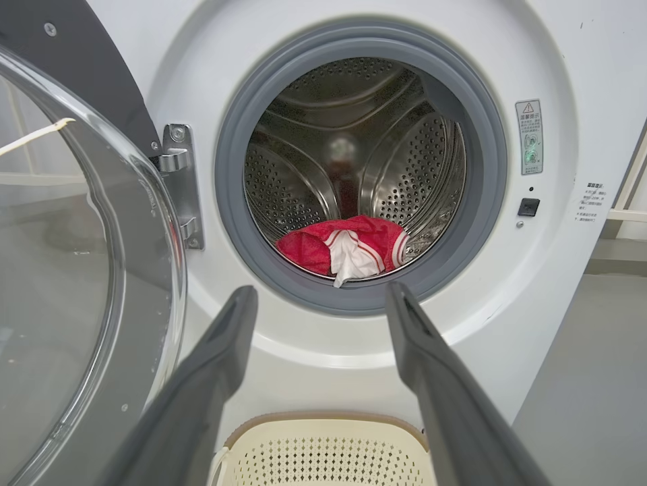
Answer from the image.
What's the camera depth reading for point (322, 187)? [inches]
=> 24.9 in.
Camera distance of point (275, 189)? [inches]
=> 24.2 in.
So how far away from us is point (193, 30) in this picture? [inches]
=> 10.4 in.
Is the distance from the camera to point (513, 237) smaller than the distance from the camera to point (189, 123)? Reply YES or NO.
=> NO.
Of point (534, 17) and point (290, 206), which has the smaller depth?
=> Point (534, 17).
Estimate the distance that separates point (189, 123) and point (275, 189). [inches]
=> 12.1 in.
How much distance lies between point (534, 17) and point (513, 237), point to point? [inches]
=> 8.7 in.
